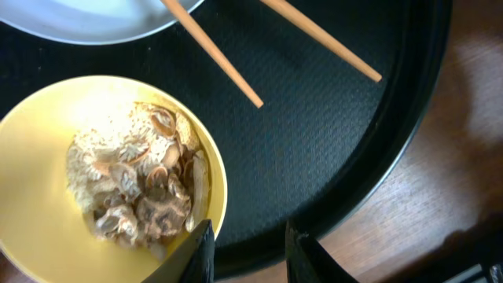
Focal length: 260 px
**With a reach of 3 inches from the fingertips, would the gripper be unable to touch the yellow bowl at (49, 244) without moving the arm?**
yes

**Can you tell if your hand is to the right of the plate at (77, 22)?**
yes

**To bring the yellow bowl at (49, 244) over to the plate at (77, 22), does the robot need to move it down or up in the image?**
up

